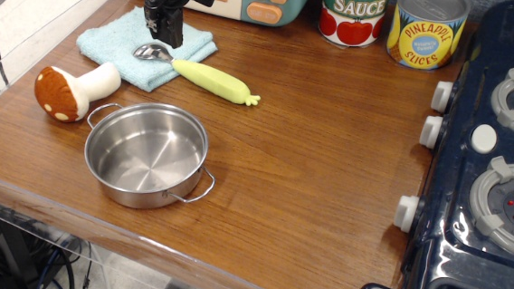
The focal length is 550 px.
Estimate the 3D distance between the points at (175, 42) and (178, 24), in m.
0.021
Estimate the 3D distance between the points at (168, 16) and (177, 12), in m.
0.008
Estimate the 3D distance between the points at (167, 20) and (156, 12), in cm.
1.4
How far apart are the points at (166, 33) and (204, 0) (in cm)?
5.9
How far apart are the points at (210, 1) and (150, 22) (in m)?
0.087
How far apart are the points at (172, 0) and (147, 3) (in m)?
0.032
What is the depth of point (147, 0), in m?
0.410
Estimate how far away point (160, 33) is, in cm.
46.4
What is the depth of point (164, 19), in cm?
43.0
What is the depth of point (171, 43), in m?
0.458
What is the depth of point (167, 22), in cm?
43.1
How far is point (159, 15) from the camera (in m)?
0.427
